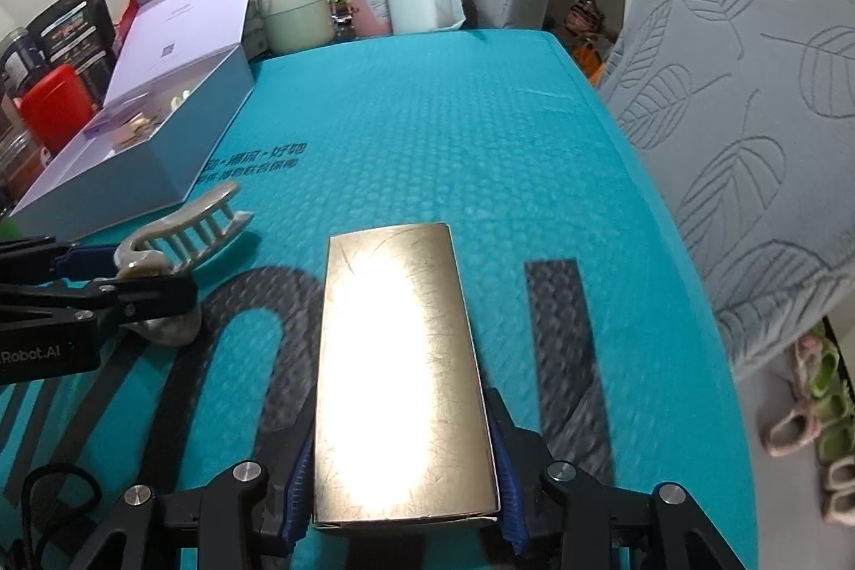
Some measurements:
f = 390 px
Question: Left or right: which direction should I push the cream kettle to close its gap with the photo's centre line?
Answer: right

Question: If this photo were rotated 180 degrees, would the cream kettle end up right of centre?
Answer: yes

